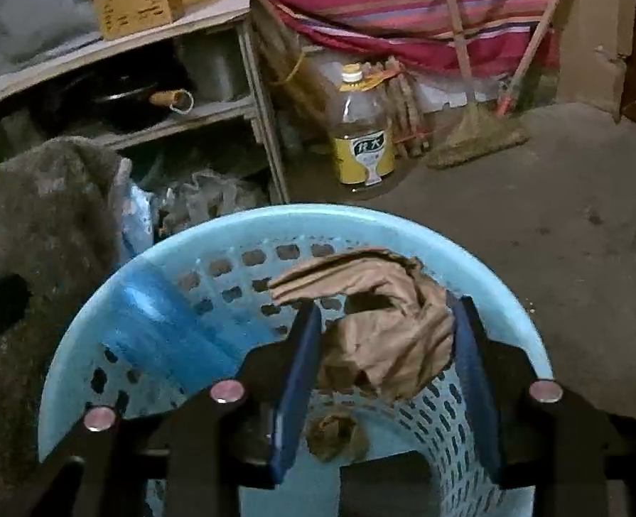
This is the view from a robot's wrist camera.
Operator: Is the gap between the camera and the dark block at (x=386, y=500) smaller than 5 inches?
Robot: No
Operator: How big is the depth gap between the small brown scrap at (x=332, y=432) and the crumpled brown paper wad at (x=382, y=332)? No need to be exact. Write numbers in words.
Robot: Ten inches
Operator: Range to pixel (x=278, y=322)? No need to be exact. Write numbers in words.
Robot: Thirteen inches
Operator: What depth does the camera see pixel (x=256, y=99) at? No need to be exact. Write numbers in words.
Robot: Thirty-one inches
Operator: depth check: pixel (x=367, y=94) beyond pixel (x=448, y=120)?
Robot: No
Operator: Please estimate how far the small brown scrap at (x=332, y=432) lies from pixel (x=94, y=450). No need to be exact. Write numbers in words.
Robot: Thirteen inches
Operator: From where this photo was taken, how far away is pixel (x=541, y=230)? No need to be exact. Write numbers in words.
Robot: Thirty-seven inches
